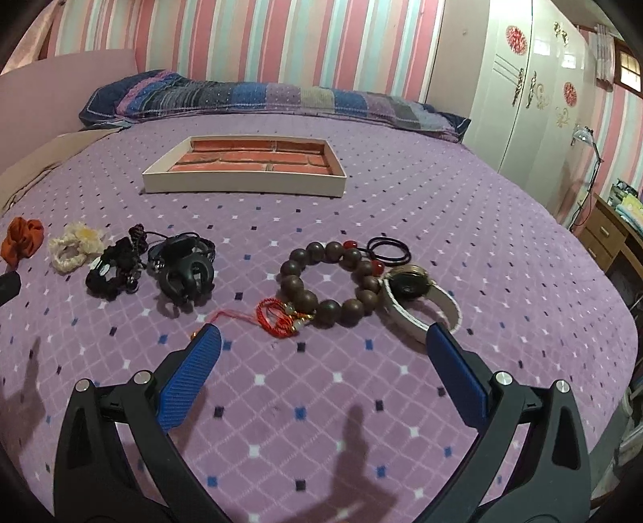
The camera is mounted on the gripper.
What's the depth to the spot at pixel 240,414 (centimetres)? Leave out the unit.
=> 12.9
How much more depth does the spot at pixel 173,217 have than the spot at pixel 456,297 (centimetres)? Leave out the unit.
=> 4.1
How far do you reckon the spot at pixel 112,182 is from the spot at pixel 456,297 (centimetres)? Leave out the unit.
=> 60.0
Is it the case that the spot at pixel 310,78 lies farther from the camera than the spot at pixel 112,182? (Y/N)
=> Y
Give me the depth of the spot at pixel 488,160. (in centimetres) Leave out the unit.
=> 128.2
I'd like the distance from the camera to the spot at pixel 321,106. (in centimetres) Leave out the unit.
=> 102.4
